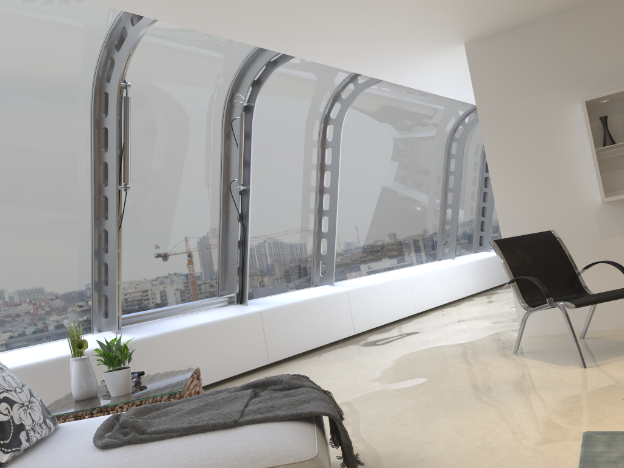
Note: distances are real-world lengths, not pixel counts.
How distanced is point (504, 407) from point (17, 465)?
8.09ft

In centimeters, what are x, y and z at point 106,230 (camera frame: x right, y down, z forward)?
(-186, -3, 489)

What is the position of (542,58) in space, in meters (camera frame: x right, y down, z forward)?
(2.13, -1.62, 4.99)

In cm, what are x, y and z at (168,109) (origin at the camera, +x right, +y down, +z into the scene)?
(-140, -121, 527)

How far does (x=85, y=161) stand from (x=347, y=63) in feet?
8.58

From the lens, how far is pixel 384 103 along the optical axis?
25.1 feet

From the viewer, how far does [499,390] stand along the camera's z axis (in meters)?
3.47

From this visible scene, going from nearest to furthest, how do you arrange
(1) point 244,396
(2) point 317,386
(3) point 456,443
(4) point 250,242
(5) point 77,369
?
(1) point 244,396 → (2) point 317,386 → (3) point 456,443 → (5) point 77,369 → (4) point 250,242

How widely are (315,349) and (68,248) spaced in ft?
10.3

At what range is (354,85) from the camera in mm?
6666

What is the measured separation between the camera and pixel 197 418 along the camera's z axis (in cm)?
207

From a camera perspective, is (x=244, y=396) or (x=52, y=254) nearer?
(x=244, y=396)

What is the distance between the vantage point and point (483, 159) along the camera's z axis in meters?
10.8

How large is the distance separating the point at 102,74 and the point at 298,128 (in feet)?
8.67

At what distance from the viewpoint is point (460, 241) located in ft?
34.5

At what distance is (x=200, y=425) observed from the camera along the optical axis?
1947 mm

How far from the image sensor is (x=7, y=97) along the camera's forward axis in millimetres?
4189

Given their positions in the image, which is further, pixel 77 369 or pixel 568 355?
pixel 568 355

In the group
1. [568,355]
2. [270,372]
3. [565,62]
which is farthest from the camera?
[270,372]

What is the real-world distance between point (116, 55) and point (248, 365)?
3.18m

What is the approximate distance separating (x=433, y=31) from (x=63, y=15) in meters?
3.10

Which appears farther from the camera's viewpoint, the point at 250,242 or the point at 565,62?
the point at 250,242

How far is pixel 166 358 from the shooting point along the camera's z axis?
4.87 metres
